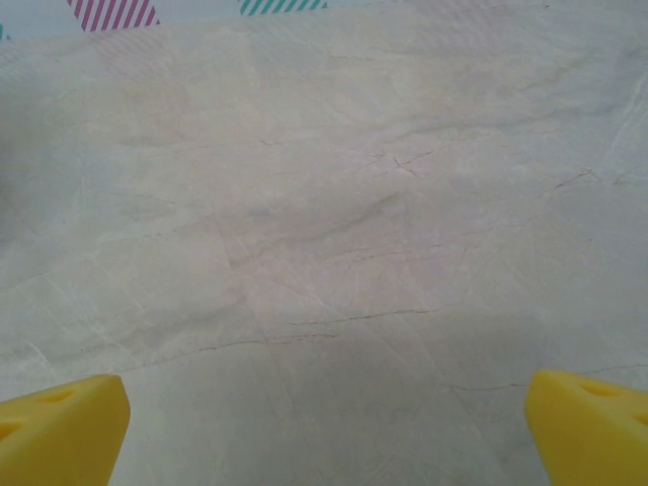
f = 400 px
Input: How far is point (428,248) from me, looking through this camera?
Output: About 7.5 inches.
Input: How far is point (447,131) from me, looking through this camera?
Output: About 9.5 inches.
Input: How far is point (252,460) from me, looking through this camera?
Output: About 5.6 inches.
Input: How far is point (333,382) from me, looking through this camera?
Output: About 6.1 inches.
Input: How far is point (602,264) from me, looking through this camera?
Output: About 6.8 inches.
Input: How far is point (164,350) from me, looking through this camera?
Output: About 6.8 inches.
